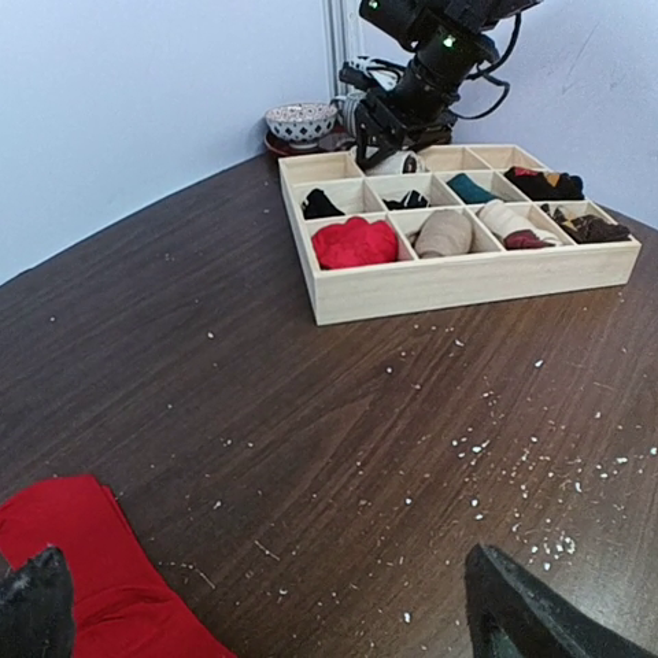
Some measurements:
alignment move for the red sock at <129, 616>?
left by 7.5 cm and down by 13.5 cm
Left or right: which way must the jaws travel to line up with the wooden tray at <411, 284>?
right
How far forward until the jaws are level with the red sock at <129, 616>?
6.5 cm
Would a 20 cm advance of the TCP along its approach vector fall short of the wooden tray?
yes
